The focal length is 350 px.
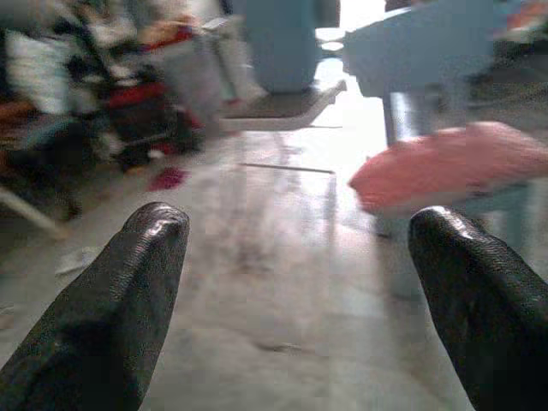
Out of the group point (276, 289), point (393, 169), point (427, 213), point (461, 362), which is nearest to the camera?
point (461, 362)

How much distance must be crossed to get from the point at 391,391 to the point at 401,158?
52.5 cm

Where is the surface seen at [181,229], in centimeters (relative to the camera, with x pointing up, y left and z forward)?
(-0.7, 2.8, 10.3)

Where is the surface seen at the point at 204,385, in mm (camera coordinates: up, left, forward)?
(-445, 177, 855)

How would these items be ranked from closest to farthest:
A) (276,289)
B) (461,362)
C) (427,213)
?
(461,362)
(427,213)
(276,289)

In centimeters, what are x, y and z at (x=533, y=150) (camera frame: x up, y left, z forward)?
(11.8, -55.7, 75.1)

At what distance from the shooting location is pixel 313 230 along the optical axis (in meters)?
1.19

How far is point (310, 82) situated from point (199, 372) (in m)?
0.93

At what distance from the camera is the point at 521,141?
2.557 feet

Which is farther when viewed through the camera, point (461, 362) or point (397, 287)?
point (397, 287)

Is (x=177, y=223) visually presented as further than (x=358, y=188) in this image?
No

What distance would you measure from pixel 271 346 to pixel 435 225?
2.886ft

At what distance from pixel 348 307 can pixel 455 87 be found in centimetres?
62.8

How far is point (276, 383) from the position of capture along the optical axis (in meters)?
0.83

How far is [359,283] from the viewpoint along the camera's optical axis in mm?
976

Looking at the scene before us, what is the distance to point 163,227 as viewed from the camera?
8.9 cm

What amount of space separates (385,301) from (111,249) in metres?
0.93

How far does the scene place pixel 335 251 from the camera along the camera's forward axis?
109.6 centimetres

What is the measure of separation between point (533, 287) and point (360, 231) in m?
1.10

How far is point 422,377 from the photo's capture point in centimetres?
78.2

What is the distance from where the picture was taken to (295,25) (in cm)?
109.4

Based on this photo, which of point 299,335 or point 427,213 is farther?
point 299,335

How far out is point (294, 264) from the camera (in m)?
1.09
